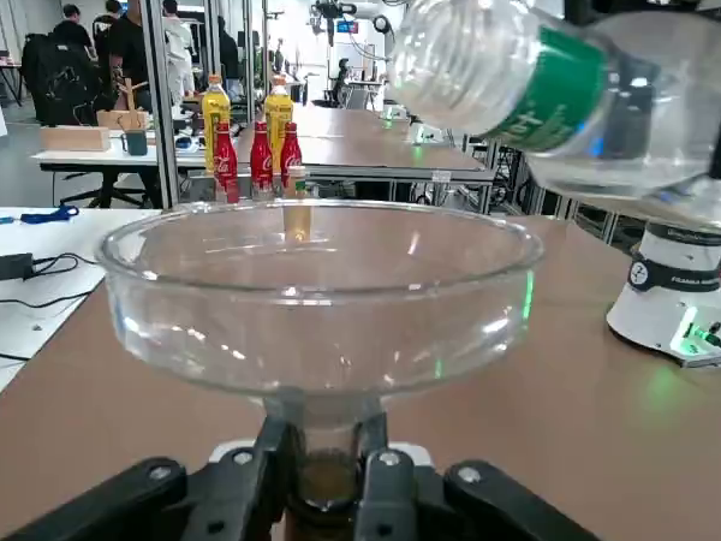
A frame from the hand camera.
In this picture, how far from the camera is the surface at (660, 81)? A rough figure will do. around 20 cm
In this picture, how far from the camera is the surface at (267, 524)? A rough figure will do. around 11 cm
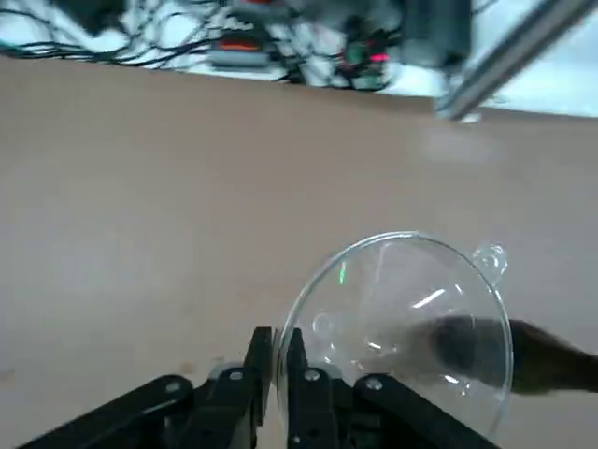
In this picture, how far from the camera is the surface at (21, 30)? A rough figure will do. around 55 cm
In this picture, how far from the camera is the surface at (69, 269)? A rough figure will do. around 50 cm
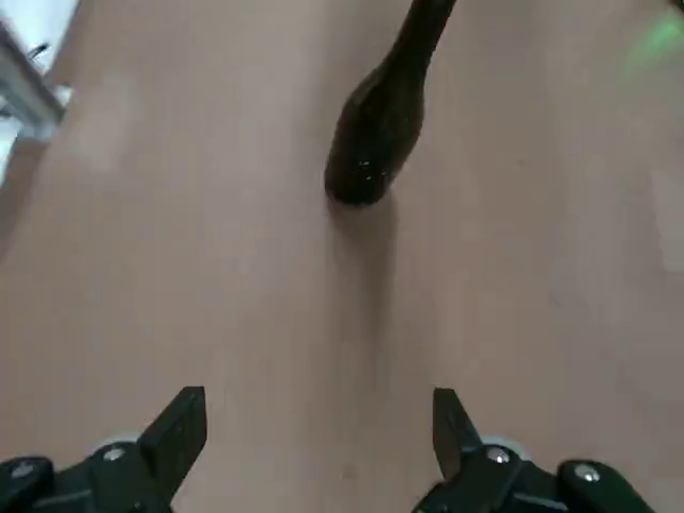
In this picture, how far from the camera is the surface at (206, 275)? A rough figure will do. around 48 cm
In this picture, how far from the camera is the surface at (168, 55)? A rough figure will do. around 55 cm
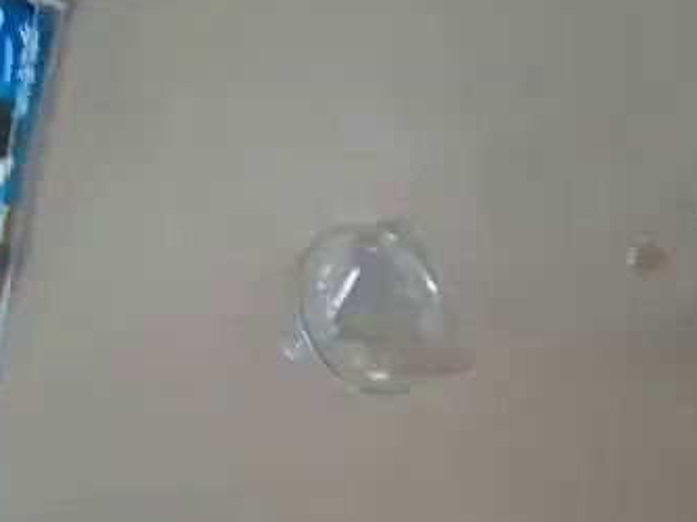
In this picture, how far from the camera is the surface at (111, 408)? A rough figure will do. around 62 cm
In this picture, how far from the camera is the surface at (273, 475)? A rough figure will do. around 59 cm
